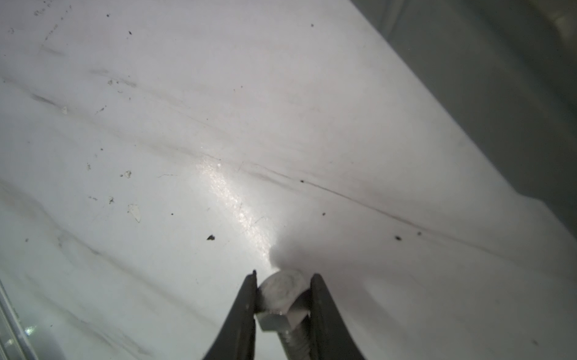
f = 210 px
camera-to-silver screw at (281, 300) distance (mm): 78
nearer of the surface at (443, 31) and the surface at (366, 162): surface at (443, 31)
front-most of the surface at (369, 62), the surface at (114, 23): surface at (369, 62)
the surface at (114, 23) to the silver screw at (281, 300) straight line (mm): 183
